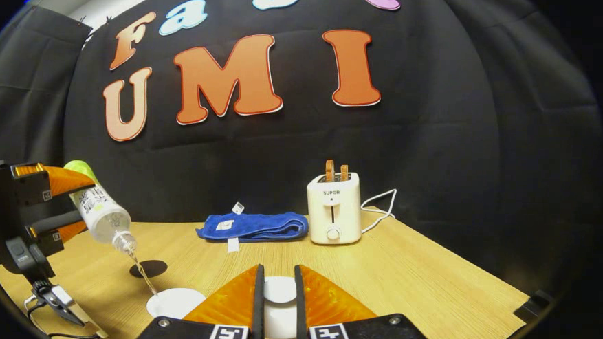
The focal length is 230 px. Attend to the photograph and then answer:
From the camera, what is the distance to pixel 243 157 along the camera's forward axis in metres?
0.638

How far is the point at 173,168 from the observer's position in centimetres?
64.5

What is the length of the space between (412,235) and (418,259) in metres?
0.107

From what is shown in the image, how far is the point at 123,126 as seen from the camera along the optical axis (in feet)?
2.025

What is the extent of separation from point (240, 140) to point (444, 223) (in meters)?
0.695

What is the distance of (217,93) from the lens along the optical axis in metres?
0.609

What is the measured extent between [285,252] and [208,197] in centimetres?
36.3

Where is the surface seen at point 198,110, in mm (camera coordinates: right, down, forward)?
(-320, -214, 615)

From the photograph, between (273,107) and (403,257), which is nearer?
(403,257)

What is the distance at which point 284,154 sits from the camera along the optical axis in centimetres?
63.5

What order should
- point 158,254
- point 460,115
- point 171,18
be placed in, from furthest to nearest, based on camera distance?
point 171,18 → point 460,115 → point 158,254

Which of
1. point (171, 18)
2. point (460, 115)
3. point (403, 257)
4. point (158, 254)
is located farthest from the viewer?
point (171, 18)

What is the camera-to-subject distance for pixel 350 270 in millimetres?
333

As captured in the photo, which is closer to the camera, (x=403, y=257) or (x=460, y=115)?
(x=403, y=257)

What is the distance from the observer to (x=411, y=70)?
54.6 centimetres

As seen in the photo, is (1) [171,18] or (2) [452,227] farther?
(1) [171,18]

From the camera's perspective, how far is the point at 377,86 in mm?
574

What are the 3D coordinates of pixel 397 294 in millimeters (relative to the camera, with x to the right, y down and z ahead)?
(139, 193, 237)

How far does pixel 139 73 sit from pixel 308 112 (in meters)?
0.687

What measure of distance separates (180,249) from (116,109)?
0.683 metres

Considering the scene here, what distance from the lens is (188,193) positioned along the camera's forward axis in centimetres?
66.0

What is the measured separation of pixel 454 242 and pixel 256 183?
0.677 meters

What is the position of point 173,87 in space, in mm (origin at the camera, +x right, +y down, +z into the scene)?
(-428, -322, 610)
